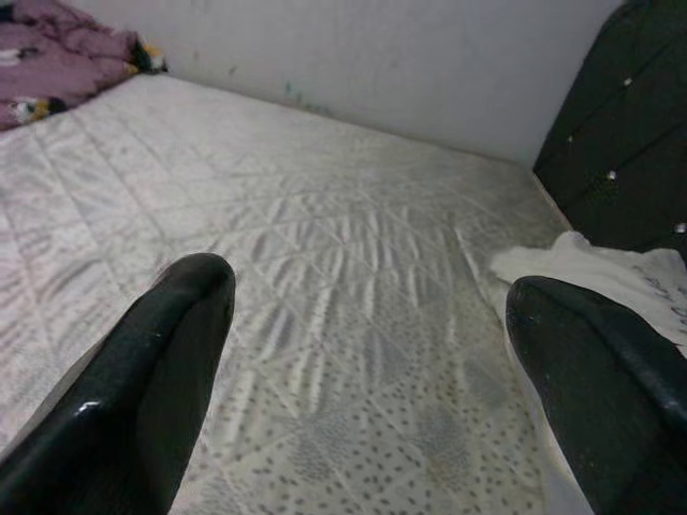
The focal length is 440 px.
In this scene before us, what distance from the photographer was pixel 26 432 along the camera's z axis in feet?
0.182

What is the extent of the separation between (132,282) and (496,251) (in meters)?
0.691

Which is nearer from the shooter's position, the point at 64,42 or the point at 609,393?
the point at 609,393

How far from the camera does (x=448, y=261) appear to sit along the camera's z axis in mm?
844

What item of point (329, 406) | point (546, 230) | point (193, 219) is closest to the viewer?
point (329, 406)

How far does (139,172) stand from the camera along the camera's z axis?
85.9 cm

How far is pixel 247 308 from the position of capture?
61.4cm

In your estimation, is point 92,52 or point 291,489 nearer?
point 291,489

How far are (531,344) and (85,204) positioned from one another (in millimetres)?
810

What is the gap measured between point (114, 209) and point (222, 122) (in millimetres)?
509

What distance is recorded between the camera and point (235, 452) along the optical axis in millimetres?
442

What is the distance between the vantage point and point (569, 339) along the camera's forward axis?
0.079 m

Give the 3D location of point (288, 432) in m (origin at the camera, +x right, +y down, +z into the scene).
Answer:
(-0.063, 0.193, 0.474)

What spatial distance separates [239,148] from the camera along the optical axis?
3.446 feet

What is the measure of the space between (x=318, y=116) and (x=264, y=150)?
377 mm

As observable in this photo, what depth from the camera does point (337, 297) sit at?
68.0 centimetres

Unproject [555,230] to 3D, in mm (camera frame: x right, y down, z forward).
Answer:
(514, -64, 1066)

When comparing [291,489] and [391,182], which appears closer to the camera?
[291,489]

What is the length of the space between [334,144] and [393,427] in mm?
880

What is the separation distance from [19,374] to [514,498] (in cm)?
54.6

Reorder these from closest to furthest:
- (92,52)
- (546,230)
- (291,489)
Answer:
(291,489), (546,230), (92,52)

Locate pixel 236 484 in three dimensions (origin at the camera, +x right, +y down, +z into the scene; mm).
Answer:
(-105, 219, 417)

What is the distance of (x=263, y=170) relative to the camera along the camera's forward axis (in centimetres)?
98.5
